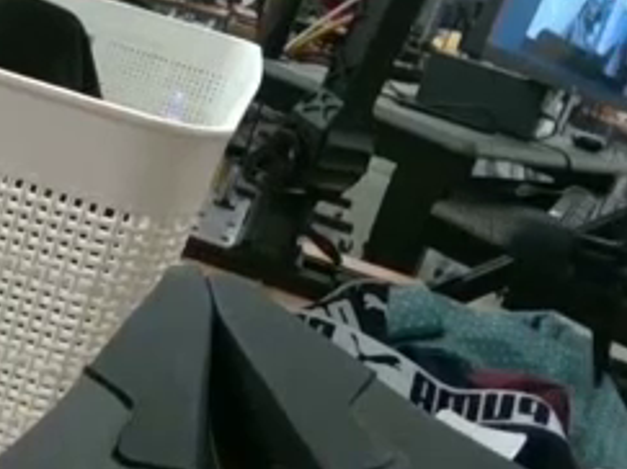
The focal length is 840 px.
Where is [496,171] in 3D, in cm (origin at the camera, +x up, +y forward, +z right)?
(8.3, 112.9, 22.4)

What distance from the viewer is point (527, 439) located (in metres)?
0.48

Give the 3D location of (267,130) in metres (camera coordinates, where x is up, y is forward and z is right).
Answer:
(0.092, 0.739, -0.042)

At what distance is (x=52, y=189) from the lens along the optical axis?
0.661 ft

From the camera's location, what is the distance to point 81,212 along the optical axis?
20.4cm

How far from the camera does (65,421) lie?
0.213 feet

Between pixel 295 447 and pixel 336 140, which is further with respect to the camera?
pixel 336 140

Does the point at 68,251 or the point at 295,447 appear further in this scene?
the point at 68,251

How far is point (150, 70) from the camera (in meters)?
0.47

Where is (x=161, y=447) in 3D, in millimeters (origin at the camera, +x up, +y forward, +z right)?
(-16, 63, -11)

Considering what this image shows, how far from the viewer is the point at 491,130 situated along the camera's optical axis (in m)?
1.22

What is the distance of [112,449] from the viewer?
6.2 cm

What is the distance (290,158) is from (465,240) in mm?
359

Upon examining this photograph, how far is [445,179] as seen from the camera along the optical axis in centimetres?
106.0

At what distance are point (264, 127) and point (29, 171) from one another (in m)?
0.55

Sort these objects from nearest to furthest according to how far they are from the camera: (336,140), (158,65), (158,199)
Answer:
(158,199), (158,65), (336,140)

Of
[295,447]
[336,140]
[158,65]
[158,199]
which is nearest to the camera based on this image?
[295,447]

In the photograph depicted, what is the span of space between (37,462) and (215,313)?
36mm

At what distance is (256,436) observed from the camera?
0.08 meters

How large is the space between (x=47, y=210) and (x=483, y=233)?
2.795 feet

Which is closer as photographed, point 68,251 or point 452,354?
point 68,251

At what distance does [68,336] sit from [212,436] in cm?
13.4

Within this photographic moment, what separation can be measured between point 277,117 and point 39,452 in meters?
0.69
